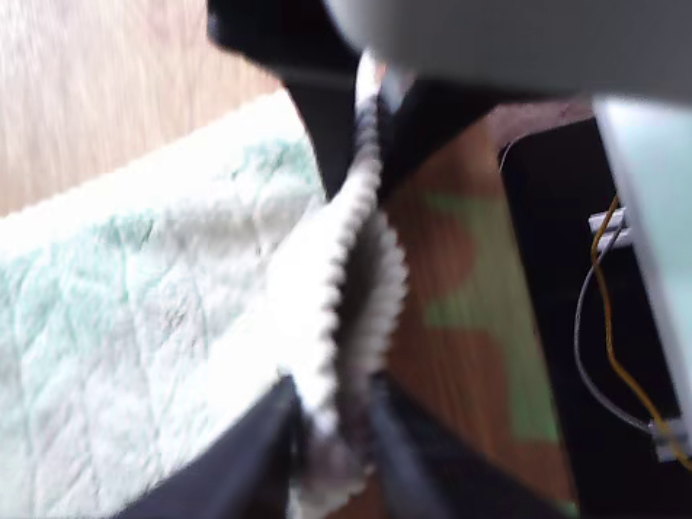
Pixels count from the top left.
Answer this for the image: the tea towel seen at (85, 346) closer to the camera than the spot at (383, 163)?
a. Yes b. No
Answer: b
